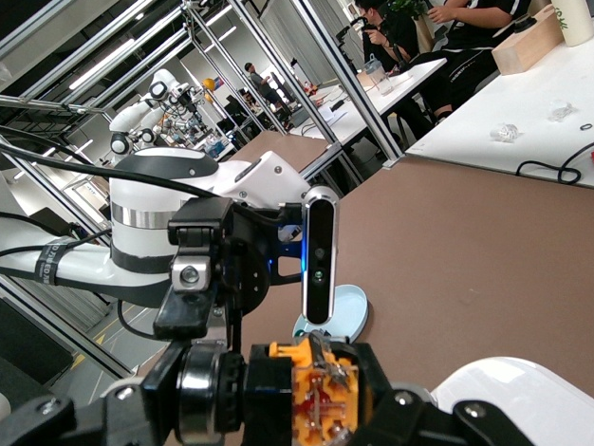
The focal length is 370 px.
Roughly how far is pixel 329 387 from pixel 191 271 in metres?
0.082

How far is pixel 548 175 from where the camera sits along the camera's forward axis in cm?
71.5

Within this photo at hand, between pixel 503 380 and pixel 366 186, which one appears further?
pixel 366 186

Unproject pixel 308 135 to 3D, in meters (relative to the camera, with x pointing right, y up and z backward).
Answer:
(0.078, 0.577, -2.415)

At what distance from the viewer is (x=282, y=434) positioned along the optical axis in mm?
116

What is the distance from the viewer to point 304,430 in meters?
0.123

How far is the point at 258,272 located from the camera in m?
0.237

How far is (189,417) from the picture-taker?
12.1 centimetres

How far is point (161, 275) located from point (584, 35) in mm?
1319

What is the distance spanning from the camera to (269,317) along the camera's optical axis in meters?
0.972

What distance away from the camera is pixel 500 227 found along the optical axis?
695mm

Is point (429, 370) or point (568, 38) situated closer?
point (429, 370)

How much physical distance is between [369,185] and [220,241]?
1078 mm

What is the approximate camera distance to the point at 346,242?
1.022m

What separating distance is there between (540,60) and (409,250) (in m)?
0.812

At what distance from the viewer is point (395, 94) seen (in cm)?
190.6

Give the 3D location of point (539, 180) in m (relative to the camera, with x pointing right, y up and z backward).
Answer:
(0.485, 0.085, -0.726)

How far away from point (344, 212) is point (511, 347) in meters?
0.718

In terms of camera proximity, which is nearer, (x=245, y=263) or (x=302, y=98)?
(x=245, y=263)

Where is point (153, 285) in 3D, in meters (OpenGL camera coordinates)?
(-0.130, -0.056, -0.331)

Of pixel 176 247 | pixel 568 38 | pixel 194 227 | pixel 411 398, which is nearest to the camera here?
pixel 411 398

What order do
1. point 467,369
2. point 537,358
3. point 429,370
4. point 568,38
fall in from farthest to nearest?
point 568,38, point 429,370, point 537,358, point 467,369

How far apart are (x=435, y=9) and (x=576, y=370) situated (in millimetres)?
2166
